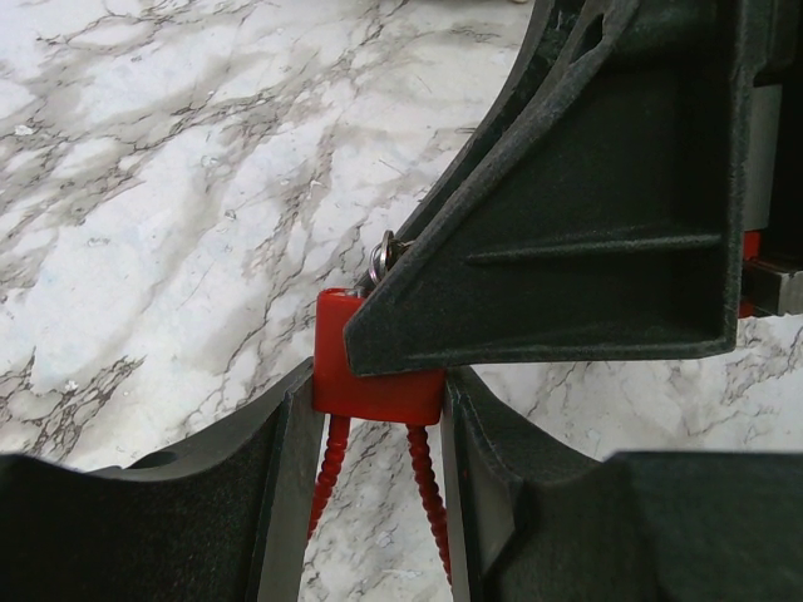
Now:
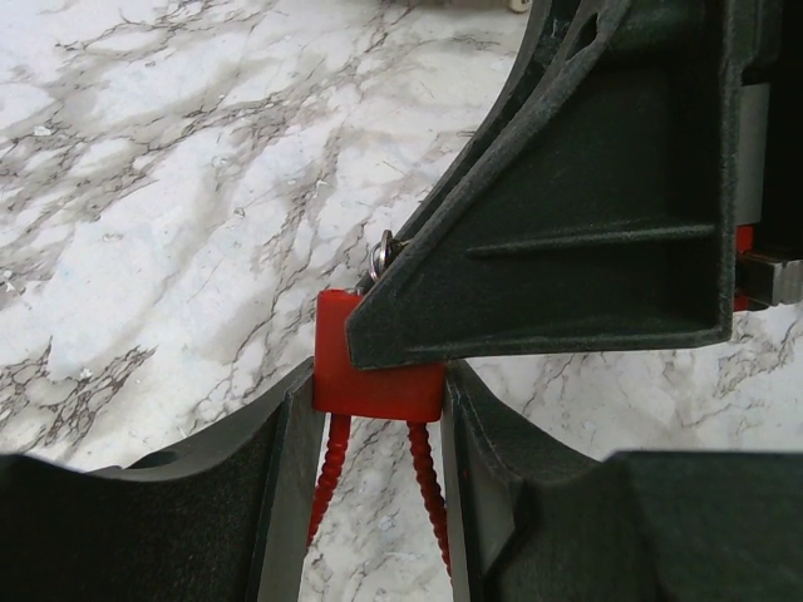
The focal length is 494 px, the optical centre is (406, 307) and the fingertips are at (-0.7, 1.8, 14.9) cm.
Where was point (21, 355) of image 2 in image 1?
[4, 367]
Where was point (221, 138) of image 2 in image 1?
[210, 137]
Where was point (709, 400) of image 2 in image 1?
[717, 407]
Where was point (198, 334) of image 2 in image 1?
[188, 343]
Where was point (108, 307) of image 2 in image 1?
[94, 316]
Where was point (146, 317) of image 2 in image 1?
[133, 326]
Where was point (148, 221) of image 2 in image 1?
[135, 224]
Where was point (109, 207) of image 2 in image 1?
[94, 210]
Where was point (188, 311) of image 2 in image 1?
[178, 319]
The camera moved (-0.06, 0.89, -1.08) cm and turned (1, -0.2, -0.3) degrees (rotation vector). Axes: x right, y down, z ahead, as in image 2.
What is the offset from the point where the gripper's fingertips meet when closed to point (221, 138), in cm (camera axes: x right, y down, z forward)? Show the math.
Same point in image 1: (210, 137)
Lens distortion: small
With the camera's turn undone = (210, 137) rotated by (-1, 0.2, 0.3) degrees = (214, 146)
Parallax in y = 146 - 138 = 8 px, too small to triangulate
Estimated depth ≈ 34.5 cm
Right of the camera = (x - centre x) × depth / focal length = (221 - 406) × 34.5 / 494 = -12.9 cm
Down from the camera = (y - centre y) × depth / focal length = (138 - 307) × 34.5 / 494 = -11.8 cm
From the fingertips = (right, down, depth) - fingertips = (-12.9, -11.8, 34.5) - (-0.7, 1.8, 14.9) = (-12.2, -13.6, 19.6) cm
Would closing now pinch that exact spot? no
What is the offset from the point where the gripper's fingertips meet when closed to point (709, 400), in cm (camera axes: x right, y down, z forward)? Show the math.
Same point in image 1: (717, 407)
Lens distortion: small
With the camera's turn undone = (717, 407) rotated by (-1, 0.2, 0.3) degrees = (720, 418)
Parallax in y = 418 - 400 = 18 px
Pixels from centre = 418 - 307 = 111 px
Depth = (focal length × move down - pixels from centre × move ahead) / parallax = (494 × 0.89 - 111 × (-1.08)) / 18 = (439.66 - (-119.88)) / 18 = 559.54 / 18 = 31.1 cm
Right of the camera ≈ 19.4 cm
Down from the camera ≈ 5.9 cm
From the fingertips = (right, down, depth) - fingertips = (19.4, 5.9, 31.1) - (-0.7, 1.8, 14.9) = (20.1, 4.1, 16.2) cm
Would closing now pinch that exact spot? no
